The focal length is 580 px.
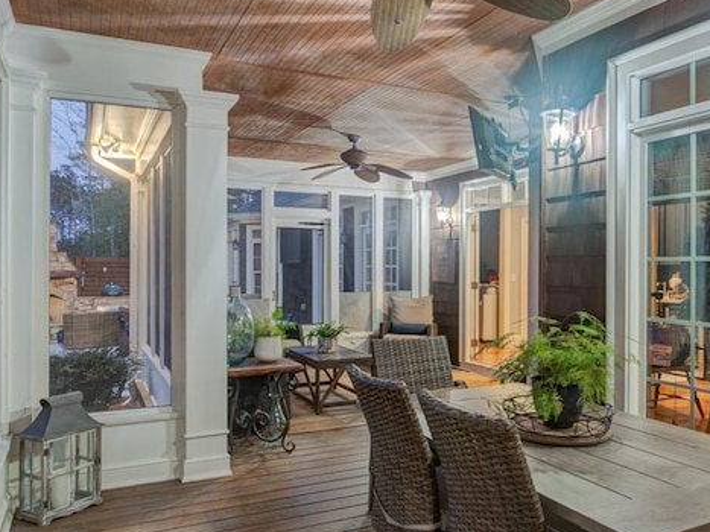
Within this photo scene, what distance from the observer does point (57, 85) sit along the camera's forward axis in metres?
3.67

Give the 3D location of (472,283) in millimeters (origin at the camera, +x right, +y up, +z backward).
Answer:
(1628, -243, -7931)

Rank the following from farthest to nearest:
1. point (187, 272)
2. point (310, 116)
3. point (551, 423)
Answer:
point (310, 116) → point (187, 272) → point (551, 423)

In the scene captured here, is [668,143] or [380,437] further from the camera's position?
[668,143]

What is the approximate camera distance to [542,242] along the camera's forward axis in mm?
3814

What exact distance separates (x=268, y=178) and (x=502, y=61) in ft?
14.9

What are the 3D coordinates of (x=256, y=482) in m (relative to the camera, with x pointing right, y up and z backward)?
(-0.64, -1.41, -3.83)

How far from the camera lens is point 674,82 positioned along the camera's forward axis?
2.97 meters

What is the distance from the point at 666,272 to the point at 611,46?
133 cm

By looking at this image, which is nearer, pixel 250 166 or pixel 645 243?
pixel 645 243

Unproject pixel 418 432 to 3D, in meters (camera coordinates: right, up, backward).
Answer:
(0.23, -0.61, -2.10)

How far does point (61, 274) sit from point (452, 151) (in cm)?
462

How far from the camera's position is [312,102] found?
5.12 meters

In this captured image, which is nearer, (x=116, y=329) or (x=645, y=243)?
(x=645, y=243)

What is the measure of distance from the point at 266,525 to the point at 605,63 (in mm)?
3224

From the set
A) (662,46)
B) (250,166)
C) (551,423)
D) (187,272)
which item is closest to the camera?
(551,423)

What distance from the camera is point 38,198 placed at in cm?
364

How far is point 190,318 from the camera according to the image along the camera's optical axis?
3.90 m

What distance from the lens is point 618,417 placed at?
252 centimetres

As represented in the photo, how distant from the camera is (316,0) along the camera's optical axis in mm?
3142

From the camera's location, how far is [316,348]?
6009 millimetres

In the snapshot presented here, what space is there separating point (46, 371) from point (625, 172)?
363 centimetres

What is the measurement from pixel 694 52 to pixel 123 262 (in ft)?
11.7
